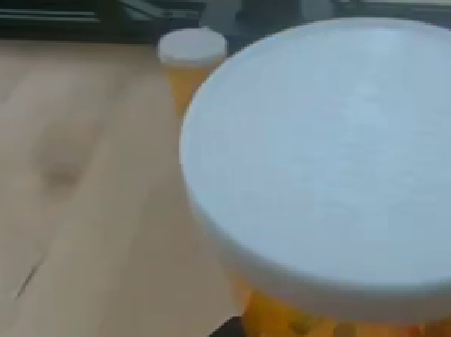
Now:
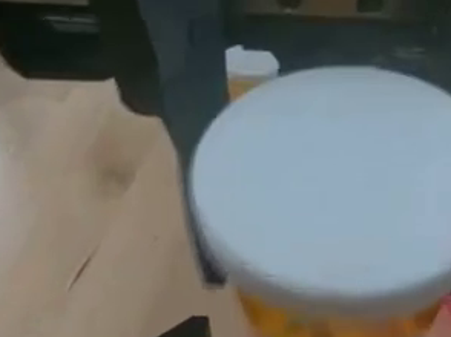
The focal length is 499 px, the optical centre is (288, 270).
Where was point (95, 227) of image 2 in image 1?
[42, 232]
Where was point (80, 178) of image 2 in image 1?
[24, 182]
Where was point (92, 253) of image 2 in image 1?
[40, 260]
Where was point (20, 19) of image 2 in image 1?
moved
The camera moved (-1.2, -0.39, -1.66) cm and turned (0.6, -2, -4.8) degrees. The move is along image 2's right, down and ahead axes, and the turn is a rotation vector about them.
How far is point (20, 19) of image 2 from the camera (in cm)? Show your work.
In image 1: it moved, so can't triangulate
Estimated depth ≈ 12.8 cm
